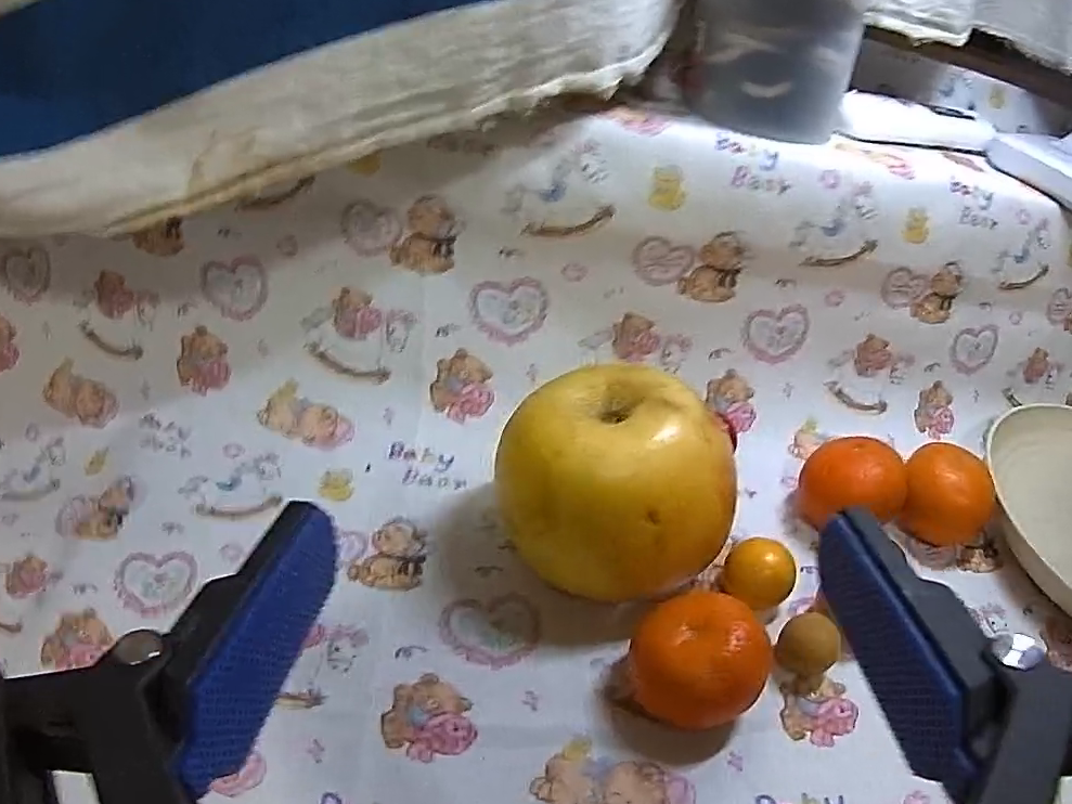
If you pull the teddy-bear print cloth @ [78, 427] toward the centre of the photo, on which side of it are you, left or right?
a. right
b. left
a.

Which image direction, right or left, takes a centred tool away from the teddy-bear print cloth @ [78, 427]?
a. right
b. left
a.

